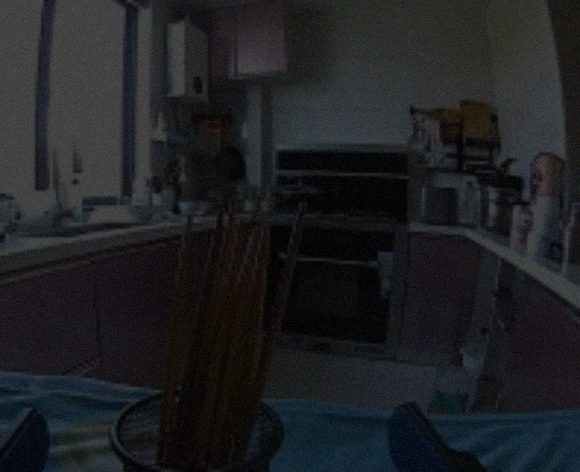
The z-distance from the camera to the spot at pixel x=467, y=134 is 2.7 metres.
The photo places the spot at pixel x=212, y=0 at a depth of 2.6 metres.
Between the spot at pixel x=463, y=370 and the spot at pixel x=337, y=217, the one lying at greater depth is the spot at pixel x=337, y=217.
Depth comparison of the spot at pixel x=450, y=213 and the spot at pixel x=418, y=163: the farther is the spot at pixel x=418, y=163.
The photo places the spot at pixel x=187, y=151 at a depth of 2.7 metres.
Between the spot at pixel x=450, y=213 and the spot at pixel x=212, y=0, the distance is 2.1 metres.
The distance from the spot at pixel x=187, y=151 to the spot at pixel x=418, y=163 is 1.6 metres.
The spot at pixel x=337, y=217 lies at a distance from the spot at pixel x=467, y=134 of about 1.2 metres.
